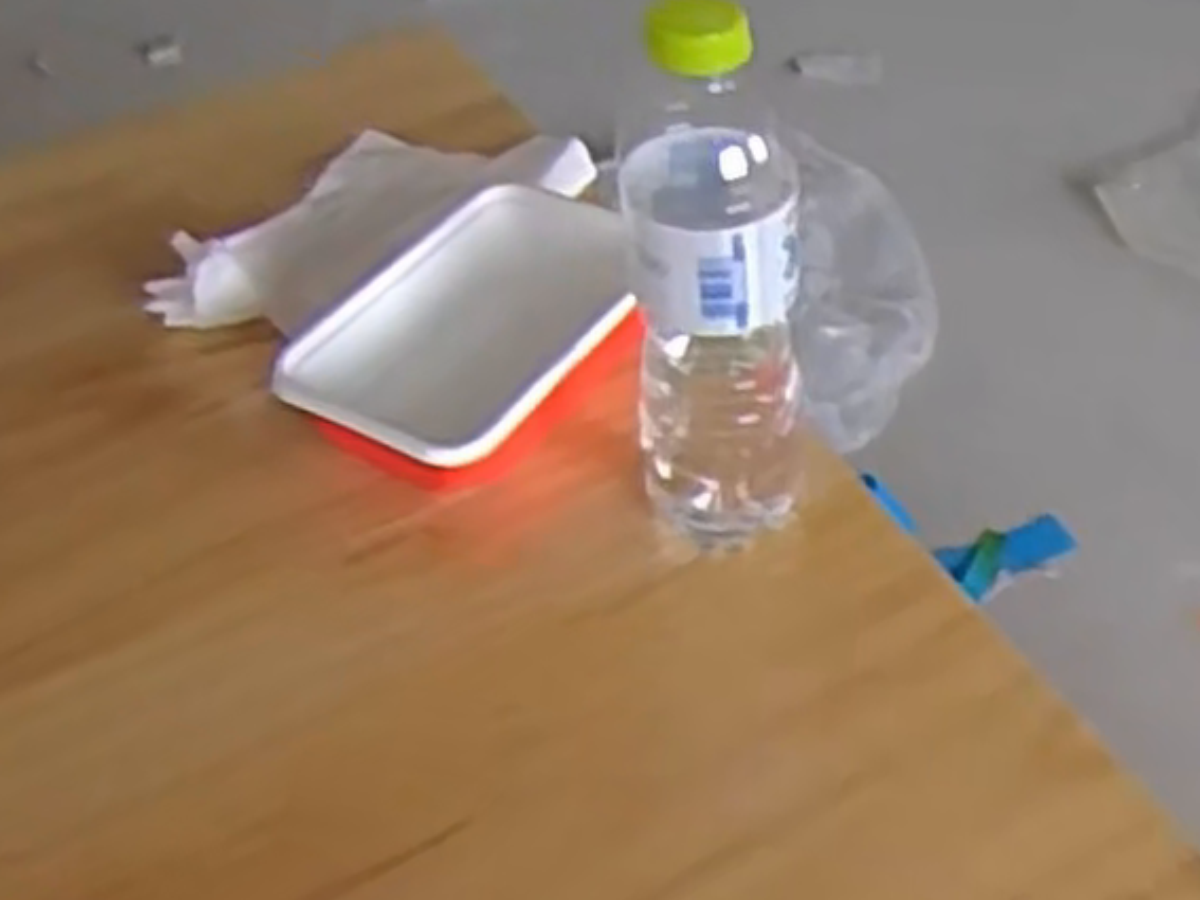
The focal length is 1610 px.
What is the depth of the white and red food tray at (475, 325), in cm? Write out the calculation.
Opposite edges: (347, 431), (618, 214)
Real span ~ 15.8 cm
Span in pixels = sqrt((618 - 347)**2 + (431 - 214)**2) = 347 px
Distance from the camera = focal length * real span / span in pixels = 1610 * 15.8 / 347 = 73.3 cm
